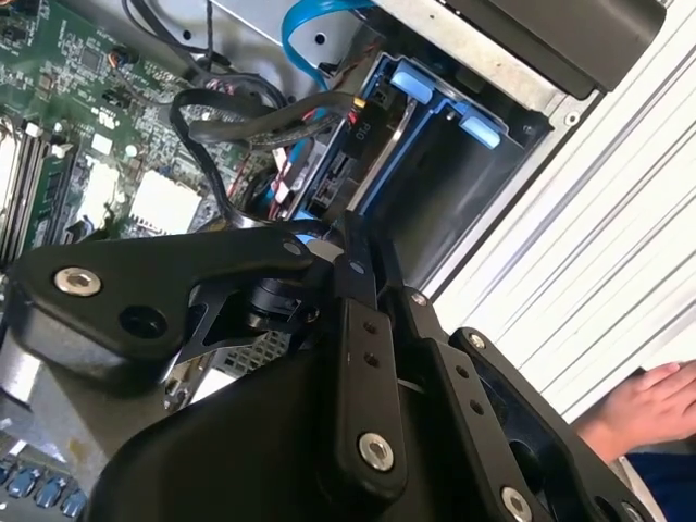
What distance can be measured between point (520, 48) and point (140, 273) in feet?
0.449

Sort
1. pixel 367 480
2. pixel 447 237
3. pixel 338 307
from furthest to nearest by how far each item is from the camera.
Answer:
pixel 447 237 → pixel 338 307 → pixel 367 480

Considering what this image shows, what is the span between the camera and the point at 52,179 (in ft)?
1.048

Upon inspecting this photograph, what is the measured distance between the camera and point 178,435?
2.44 inches

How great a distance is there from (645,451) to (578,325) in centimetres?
44.8

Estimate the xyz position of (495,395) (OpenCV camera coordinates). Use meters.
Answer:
(0.036, 0.033, 0.105)

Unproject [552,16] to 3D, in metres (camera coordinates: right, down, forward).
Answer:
(0.067, -0.078, 0.138)

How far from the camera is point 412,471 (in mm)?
73

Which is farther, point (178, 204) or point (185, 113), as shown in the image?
point (178, 204)

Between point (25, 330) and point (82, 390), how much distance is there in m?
0.013

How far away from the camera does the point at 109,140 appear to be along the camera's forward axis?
0.318m

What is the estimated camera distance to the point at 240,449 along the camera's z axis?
0.064 metres

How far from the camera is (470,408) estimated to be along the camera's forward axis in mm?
82

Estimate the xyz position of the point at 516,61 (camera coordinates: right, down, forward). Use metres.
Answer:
(0.058, -0.067, 0.145)

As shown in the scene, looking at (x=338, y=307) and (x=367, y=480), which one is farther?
(x=338, y=307)

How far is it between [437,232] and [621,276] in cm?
24.1

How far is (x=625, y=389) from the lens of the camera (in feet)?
1.837

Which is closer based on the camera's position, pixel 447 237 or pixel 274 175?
pixel 447 237

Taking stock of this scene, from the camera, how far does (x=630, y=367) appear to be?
41.4 cm

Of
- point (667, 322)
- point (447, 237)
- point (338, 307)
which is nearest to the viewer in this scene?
point (338, 307)

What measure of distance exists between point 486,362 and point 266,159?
24.8cm

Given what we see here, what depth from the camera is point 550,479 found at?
86 millimetres

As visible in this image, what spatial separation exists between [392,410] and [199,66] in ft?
0.945
